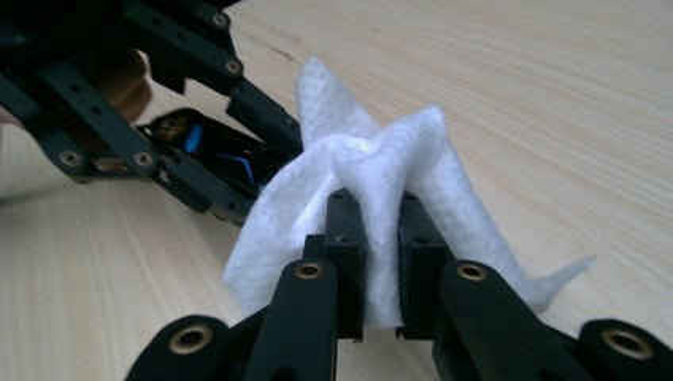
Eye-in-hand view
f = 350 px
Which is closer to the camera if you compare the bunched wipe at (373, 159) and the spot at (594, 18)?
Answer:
the bunched wipe at (373, 159)
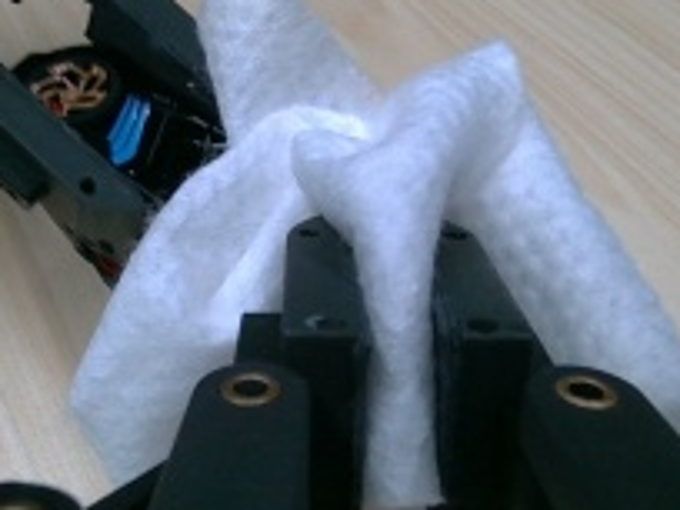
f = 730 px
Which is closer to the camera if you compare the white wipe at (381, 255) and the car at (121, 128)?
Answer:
the white wipe
